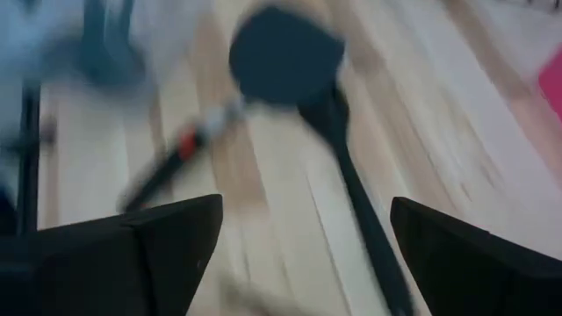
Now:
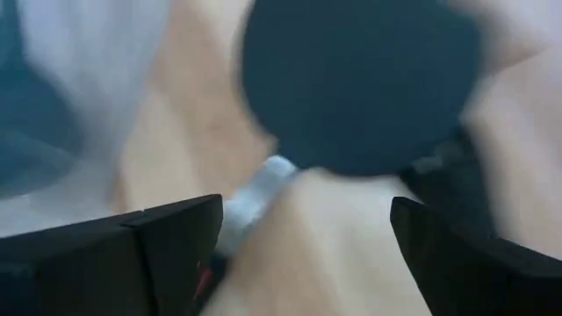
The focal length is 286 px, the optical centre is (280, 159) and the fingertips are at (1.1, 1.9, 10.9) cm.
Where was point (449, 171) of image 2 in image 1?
[322, 106]
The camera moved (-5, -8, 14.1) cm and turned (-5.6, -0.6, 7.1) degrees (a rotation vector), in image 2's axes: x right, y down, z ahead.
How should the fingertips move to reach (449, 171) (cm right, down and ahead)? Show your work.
In image 1: (322, 106)
Lens distortion: small
Without the rotation = (322, 106) rotated by (5.6, 0.6, -7.1) degrees = (317, 71)
Disparity in x = 317 − 449 = -132 px
Pixels from centre = 317 − 280 = 37 px
Depth = (focal length × move right − pixels from centre × move ahead) / disparity = (286 × (-5) − 37 × 14.1) / (-132) = (-1430 − 521.7) / (-132) = -1951.7 / (-132) = 14.8 cm
Right of the camera = (x − centre x) × depth / focal length = (449 − 280) × 14.8 / 286 = 8.7 cm
Down from the camera = (y − centre y) × depth / focal length = (171 − 159) × 14.8 / 286 = 0.6 cm
From the fingertips = (right, down, depth) − fingertips = (8.7, 0.6, 14.8) − (1.1, 1.9, 10.9) = (7.6, -1.3, 3.9) cm
Is that point where the fingertips would close? no
